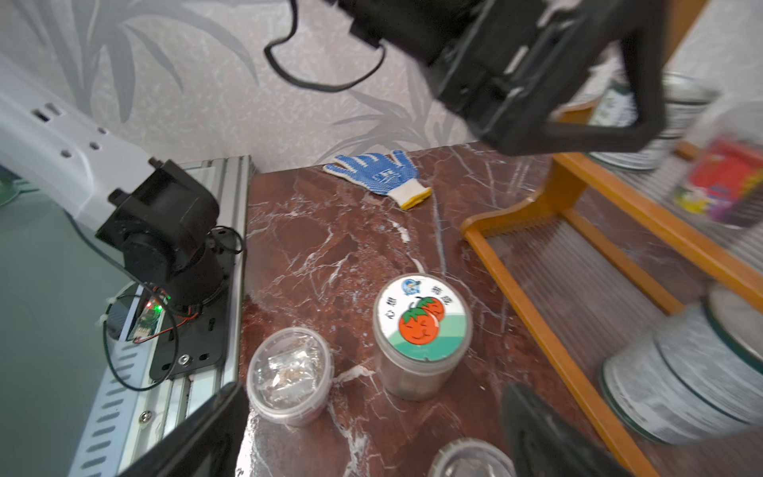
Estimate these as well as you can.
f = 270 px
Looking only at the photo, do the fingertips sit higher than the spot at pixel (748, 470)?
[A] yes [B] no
[A] yes
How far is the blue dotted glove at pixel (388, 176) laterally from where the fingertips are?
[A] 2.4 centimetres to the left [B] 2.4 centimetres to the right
[B] 2.4 centimetres to the right
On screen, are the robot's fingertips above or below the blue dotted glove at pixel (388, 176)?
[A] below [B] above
[A] below
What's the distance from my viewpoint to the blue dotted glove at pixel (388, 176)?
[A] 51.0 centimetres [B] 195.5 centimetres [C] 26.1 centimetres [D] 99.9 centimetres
[A] 51.0 centimetres
